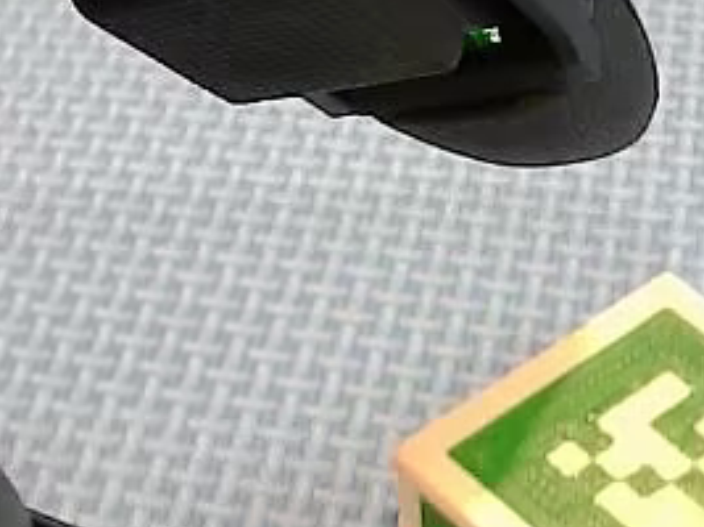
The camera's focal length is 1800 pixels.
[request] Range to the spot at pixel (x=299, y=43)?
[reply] The spot at pixel (x=299, y=43) has a depth from the camera of 12.8 cm.
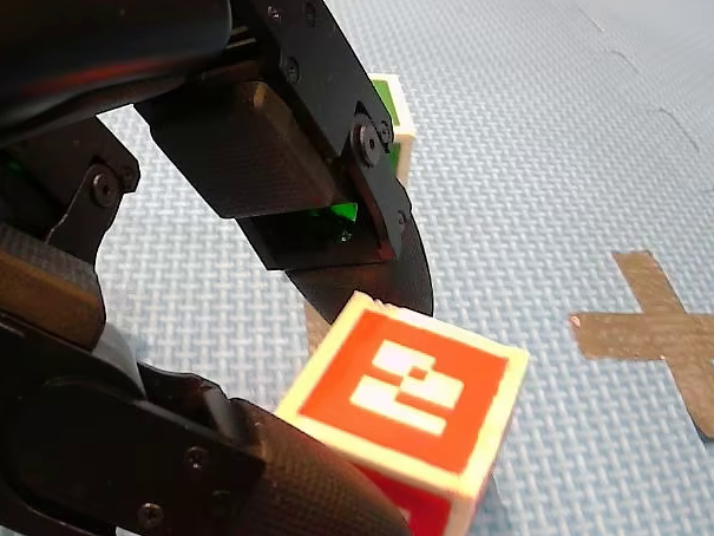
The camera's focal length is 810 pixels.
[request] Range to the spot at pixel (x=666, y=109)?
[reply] The spot at pixel (x=666, y=109) has a depth from the camera of 31.1 cm.
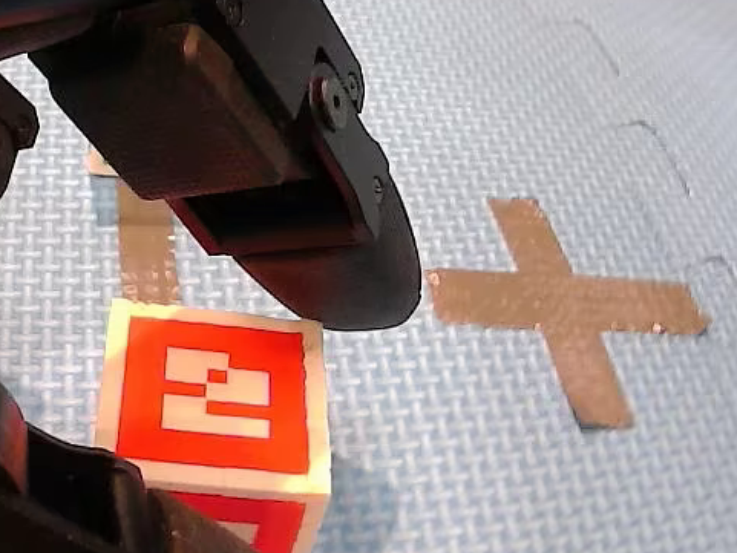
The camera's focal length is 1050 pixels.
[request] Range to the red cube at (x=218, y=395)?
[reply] The red cube at (x=218, y=395) has a depth from the camera of 13.6 cm.
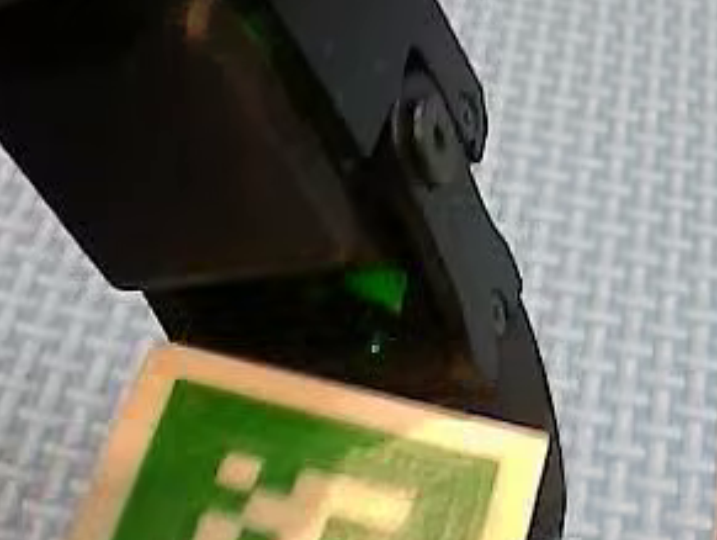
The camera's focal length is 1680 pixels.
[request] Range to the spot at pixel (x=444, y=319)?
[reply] The spot at pixel (x=444, y=319) has a depth from the camera of 13.1 cm.
